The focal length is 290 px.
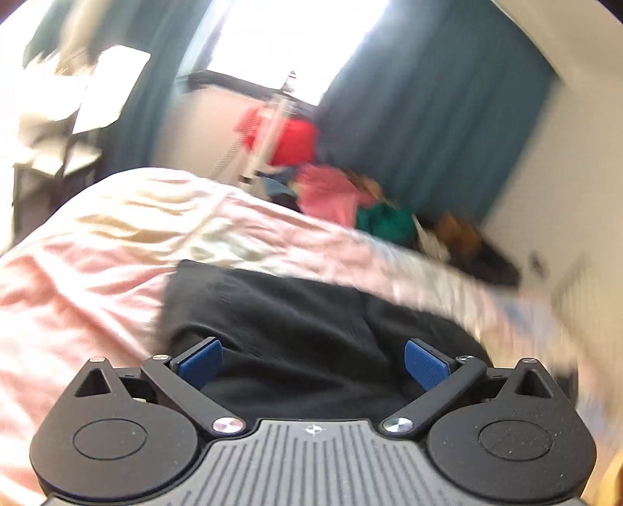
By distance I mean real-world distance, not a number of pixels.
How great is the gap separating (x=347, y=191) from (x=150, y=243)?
1.29 metres

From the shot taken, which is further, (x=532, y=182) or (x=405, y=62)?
(x=532, y=182)

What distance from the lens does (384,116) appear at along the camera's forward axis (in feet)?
5.04

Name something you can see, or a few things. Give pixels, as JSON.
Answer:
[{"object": "black corduroy garment", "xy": [304, 311]}]

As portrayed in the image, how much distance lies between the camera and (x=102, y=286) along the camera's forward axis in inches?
11.34

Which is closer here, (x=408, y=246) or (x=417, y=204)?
(x=408, y=246)

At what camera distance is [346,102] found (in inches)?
57.75

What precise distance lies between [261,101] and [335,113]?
43.9 cm

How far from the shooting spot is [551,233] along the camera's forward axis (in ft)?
4.81

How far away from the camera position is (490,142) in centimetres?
167.6

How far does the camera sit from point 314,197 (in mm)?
1456

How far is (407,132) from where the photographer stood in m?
1.61

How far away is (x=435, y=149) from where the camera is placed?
1687 mm

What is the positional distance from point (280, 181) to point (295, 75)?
0.66 meters

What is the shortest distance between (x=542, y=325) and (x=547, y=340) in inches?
3.37

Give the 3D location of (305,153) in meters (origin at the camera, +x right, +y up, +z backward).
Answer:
(-0.040, 0.567, -1.320)

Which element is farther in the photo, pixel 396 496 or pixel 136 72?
pixel 136 72

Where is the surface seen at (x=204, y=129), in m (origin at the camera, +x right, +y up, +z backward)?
(-0.651, 0.846, -1.497)
